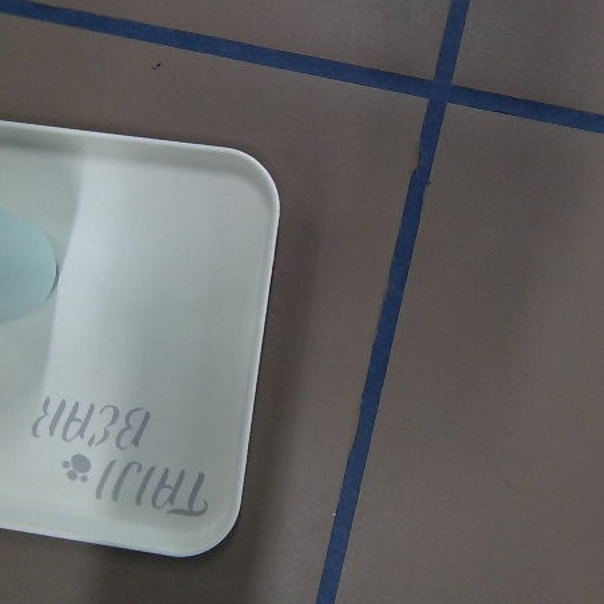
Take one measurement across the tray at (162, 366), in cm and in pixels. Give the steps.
True size ≈ 22.6 cm
Opposite edges: (42, 533), (90, 132)
Size in the image = √((90 - 42)² + (533 - 132)²) = 404 px
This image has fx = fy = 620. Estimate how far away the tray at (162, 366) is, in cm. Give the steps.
Distance from the camera = focal length · true size / size in the image = 620 · 22.6 / 404 = 34.7 cm
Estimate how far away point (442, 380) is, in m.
0.339
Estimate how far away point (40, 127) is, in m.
0.345
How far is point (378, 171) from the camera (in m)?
0.343
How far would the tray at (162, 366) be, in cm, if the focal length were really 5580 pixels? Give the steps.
Distance from the camera = focal length · true size / size in the image = 5580 · 22.6 / 404 = 312.1 cm
